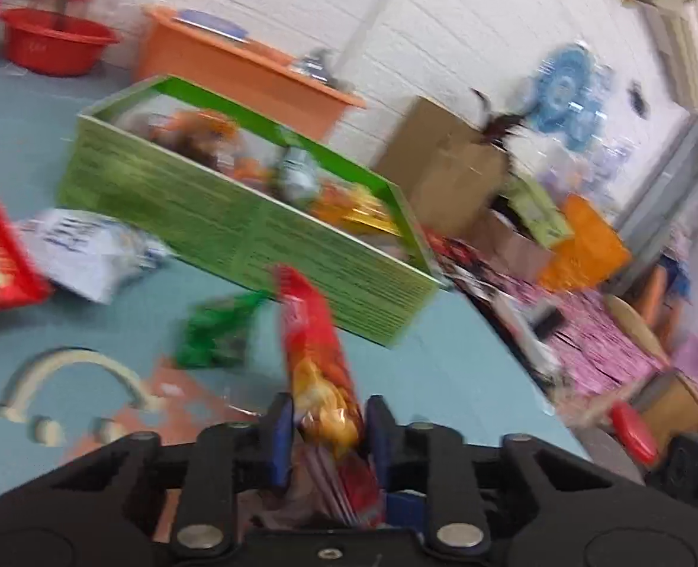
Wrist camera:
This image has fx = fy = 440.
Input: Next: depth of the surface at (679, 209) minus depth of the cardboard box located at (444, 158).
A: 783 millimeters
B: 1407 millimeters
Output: B
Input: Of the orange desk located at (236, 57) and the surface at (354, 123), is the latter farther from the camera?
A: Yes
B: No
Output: A
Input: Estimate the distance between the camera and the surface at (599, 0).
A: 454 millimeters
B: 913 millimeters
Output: B
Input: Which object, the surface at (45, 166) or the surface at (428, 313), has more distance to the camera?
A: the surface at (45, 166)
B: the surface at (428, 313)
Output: B
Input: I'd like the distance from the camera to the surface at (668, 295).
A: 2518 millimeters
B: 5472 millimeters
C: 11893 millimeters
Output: A
